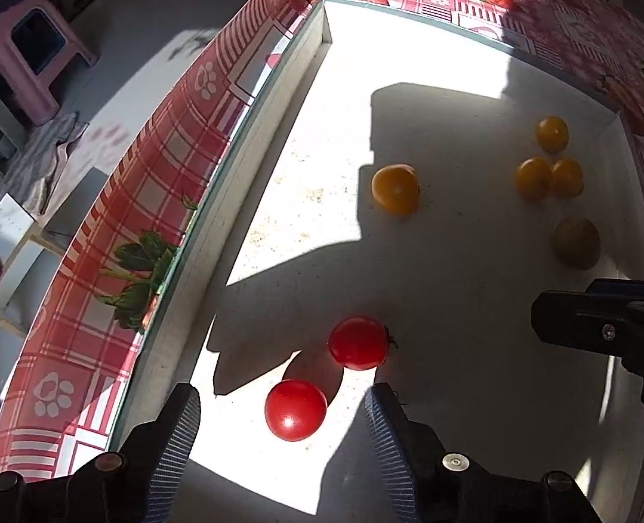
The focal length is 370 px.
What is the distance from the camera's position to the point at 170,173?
0.473ft

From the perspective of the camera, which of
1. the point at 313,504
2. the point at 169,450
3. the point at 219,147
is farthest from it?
the point at 219,147

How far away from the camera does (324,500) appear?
0.114m

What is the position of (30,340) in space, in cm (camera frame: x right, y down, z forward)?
(-8.9, 2.3, 8.5)

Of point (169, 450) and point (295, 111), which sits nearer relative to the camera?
point (169, 450)

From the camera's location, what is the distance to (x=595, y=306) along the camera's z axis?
0.095m

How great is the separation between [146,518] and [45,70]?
1421 millimetres

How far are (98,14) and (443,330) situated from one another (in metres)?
1.997

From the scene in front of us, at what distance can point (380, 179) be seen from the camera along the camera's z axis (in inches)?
5.90

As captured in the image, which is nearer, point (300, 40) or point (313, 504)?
point (313, 504)

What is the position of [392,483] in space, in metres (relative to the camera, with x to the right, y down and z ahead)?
(0.020, 0.056, 0.081)

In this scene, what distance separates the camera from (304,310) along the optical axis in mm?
142

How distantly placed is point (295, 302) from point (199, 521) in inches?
3.76

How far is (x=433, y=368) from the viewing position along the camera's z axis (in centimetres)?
13.5

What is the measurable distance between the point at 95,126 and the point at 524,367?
1.204m

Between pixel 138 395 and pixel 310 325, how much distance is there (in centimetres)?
6.9

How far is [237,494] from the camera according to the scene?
0.114 meters

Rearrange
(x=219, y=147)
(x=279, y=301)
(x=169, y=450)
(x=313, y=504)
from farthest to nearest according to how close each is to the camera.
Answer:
(x=219, y=147), (x=279, y=301), (x=313, y=504), (x=169, y=450)

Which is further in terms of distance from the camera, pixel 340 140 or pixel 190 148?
pixel 340 140

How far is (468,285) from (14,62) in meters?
1.358

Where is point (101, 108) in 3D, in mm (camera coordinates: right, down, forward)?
(-689, -517, 962)

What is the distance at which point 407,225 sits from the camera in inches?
6.24

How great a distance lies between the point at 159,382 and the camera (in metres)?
0.118
